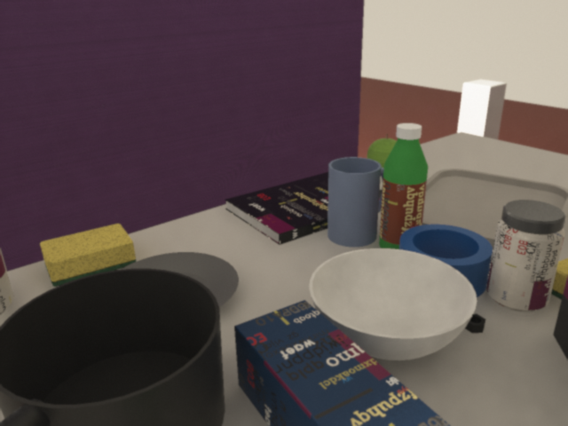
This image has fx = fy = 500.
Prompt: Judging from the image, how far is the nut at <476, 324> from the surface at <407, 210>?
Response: The distance is about 18 cm.

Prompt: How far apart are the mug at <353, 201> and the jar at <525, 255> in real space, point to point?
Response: My estimate is 22 cm.

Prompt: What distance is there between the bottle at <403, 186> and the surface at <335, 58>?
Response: My estimate is 82 cm.

